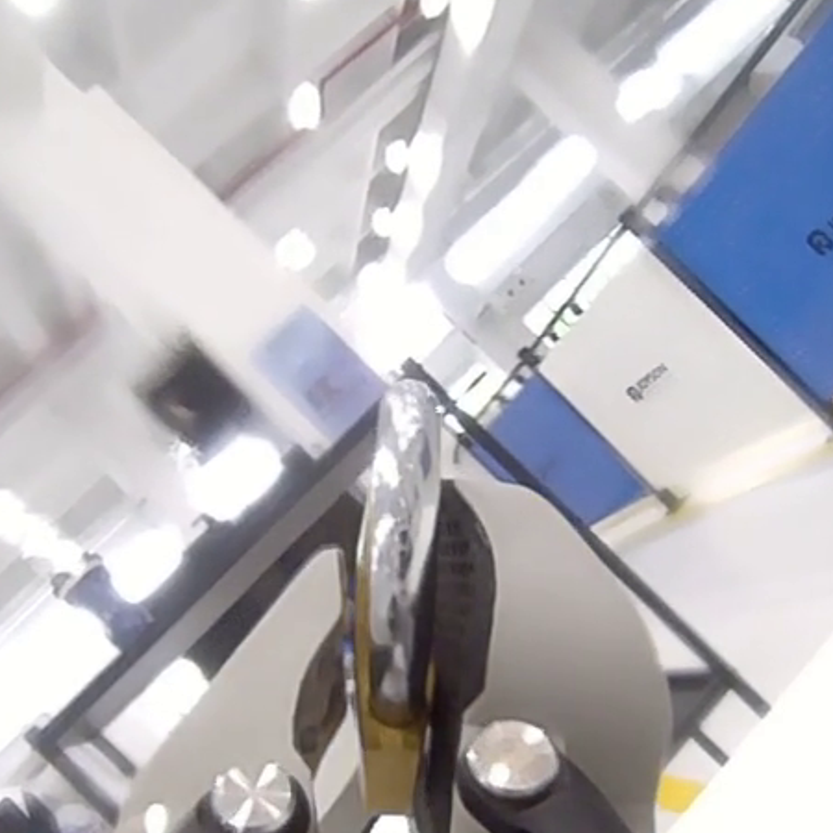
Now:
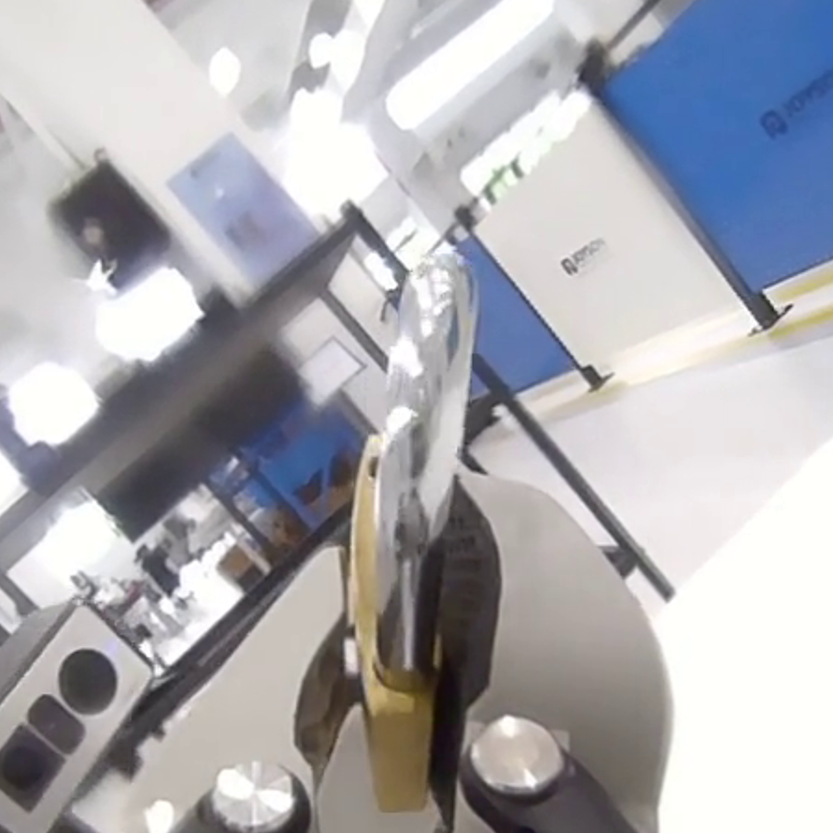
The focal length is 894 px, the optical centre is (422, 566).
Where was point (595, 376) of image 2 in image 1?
[671, 499]
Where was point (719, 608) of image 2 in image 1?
[810, 726]
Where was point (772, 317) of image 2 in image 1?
out of view
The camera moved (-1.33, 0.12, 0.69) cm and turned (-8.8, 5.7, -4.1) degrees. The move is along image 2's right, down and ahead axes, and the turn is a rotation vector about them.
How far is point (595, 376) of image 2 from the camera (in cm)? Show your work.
Match in image 1: (671, 499)
Lens distortion: small
With the camera's turn undone = (671, 499) rotated by (8.8, -5.7, 4.1) degrees = (591, 376)
Disparity in x = 591 - 595 = -4 px, too small to triangulate
Estimated depth ~ 433.2 cm
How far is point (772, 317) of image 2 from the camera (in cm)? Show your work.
Match in image 1: out of view, so can't triangulate
Estimated depth ~ 319.9 cm
